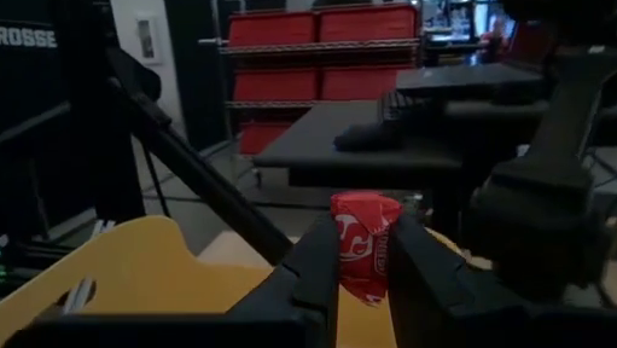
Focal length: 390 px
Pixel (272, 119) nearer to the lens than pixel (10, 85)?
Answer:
no
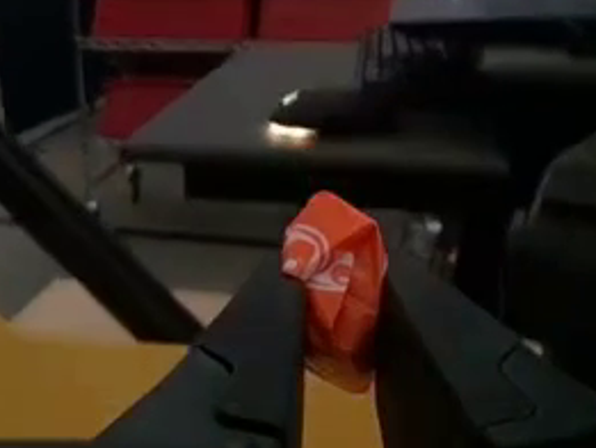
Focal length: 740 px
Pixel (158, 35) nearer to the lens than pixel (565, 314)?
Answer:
no
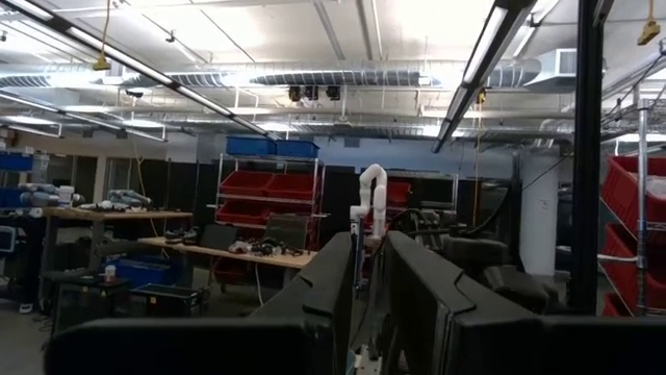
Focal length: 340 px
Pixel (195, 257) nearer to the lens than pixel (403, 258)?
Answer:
no
